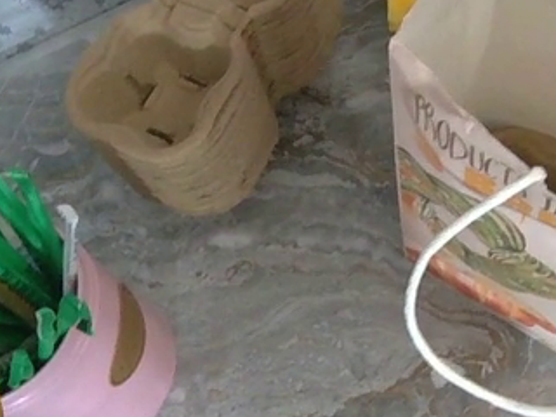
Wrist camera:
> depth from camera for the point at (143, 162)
40.9cm
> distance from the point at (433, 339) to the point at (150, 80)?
26.0cm
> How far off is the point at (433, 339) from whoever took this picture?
46.2cm
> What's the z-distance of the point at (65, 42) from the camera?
63.6cm
